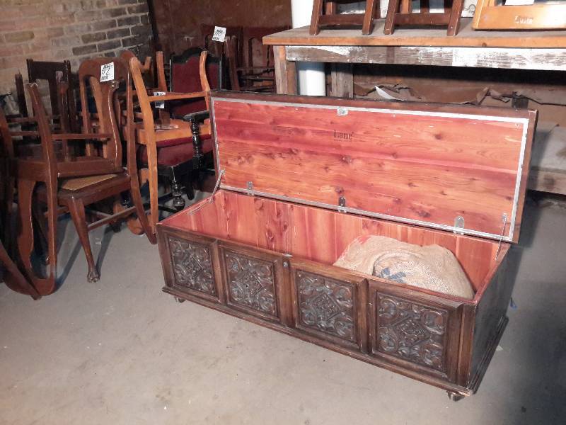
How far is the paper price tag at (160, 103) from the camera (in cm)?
333.9
